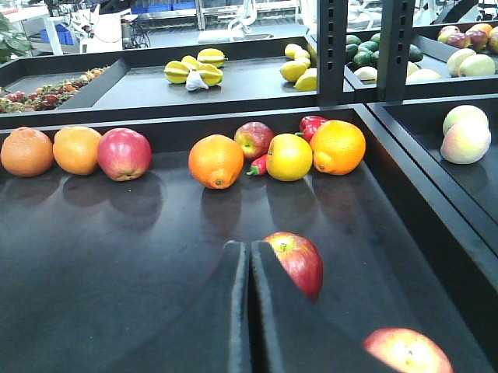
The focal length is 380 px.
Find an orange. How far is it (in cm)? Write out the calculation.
Location: (215, 157)
Endpoints: (200, 183), (231, 138)
Size in the image = sqrt((231 - 200)^2 + (183 - 138)^2) = 55 px
Physical size ≈ 9.4 cm
Distance from the camera = focal length * physical size / size in the image = 380 * 9.4 / 55 = 64.9 cm
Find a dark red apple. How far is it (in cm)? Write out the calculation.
Location: (299, 258)
Endpoints: (281, 232), (321, 286)
Size in the image = sqrt((321 - 281)^2 + (286 - 232)^2) = 67 px
Physical size ≈ 7.0 cm
Distance from the camera = focal length * physical size / size in the image = 380 * 7.0 / 67 = 39.7 cm
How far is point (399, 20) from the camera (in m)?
0.732
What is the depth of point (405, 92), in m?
0.873
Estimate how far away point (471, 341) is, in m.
0.377
